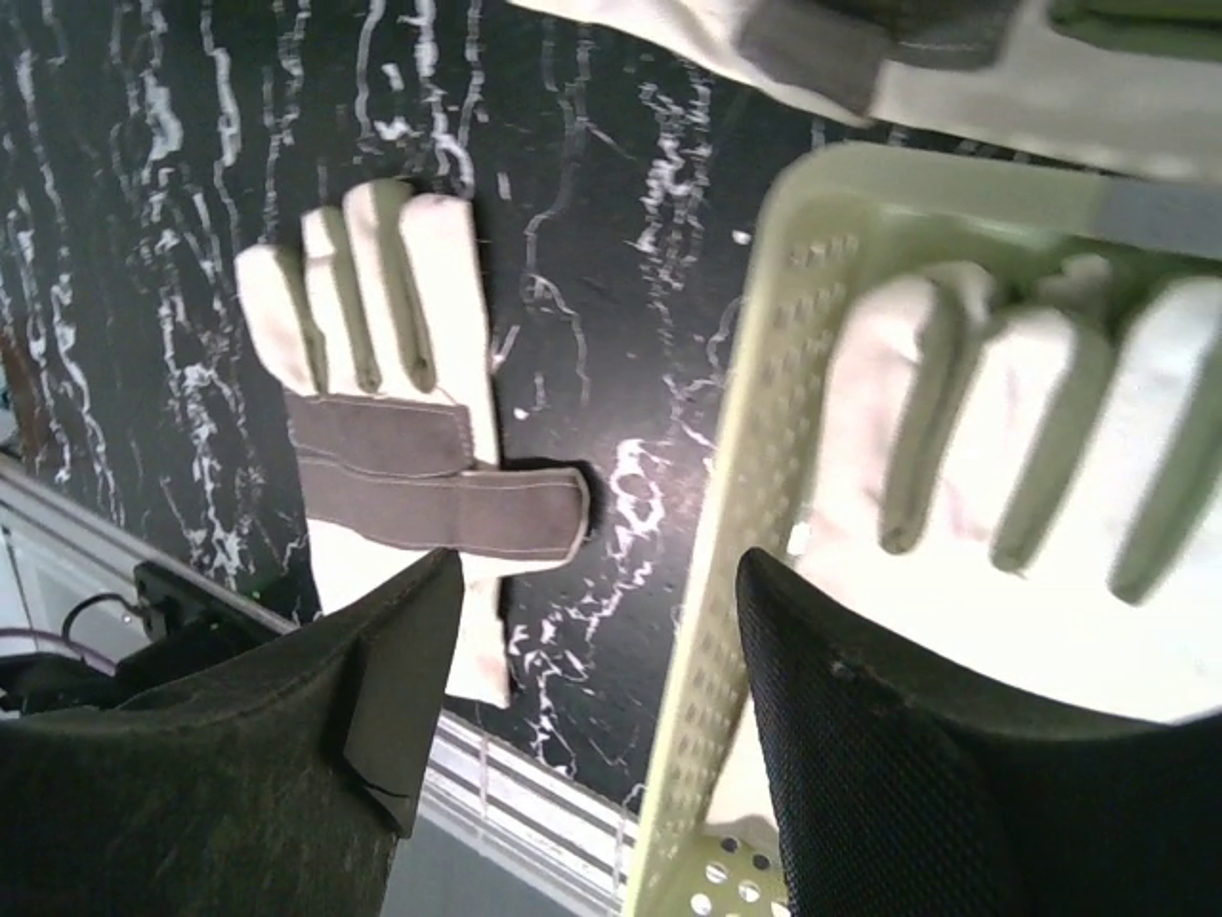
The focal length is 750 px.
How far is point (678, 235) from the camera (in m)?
0.272
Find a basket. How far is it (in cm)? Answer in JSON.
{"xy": [888, 230], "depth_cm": 23.3}
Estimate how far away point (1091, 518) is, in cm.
21.3
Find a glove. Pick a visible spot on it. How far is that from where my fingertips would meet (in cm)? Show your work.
Where the fingertips would meet: pixel (599, 565), depth ≈ 14.9 cm
Glove: pixel (371, 329), depth ≈ 34.4 cm
Ahead = object depth - fingertip depth = 34.4 - 14.9 = 19.5 cm
Right of the fingertips ≈ -10.8 cm
Down from the fingertips ≈ -8.3 cm
Total distance = √(ahead² + right² + down²) = √(19.5² + (-10.8)² + (-8.3)²) = 23.8 cm
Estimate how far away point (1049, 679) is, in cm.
23.4
